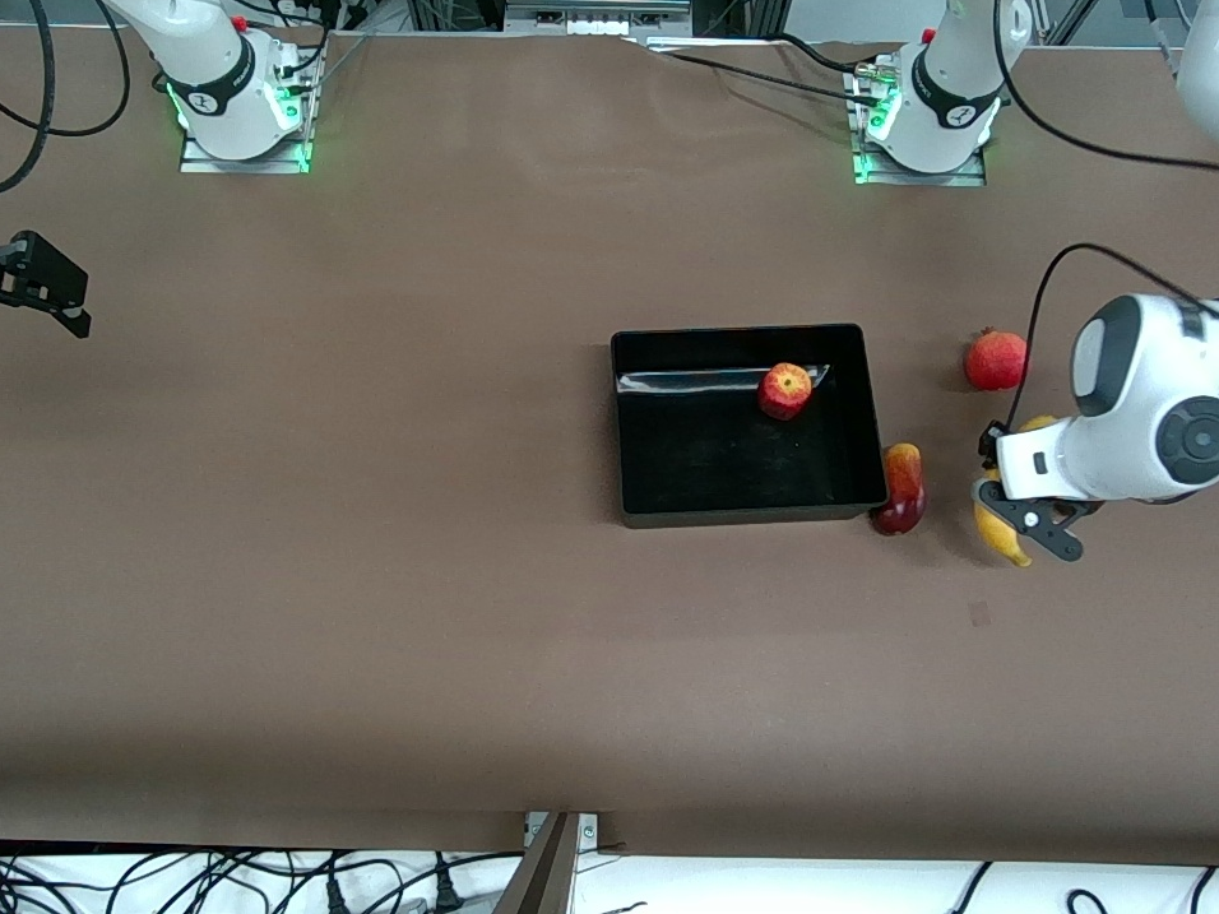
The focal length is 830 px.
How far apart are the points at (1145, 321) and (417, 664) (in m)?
0.836
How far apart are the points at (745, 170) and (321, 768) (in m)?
1.013
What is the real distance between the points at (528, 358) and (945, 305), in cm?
59.7
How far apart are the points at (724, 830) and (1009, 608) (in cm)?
45.2
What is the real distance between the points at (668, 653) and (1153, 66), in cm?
121.7
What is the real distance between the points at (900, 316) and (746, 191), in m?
0.292
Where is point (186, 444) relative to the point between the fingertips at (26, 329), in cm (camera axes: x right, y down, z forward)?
-8.2, 8.6, 45.1
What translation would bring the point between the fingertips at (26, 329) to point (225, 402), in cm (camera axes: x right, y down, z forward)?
-3.8, 2.9, 46.8
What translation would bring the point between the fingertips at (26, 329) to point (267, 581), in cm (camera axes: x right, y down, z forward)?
4.9, 26.2, 38.8
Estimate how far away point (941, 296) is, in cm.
118.6
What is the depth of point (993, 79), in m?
1.103
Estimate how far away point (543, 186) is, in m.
1.234
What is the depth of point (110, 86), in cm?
130.2
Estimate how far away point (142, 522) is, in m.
1.082
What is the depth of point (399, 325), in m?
1.177
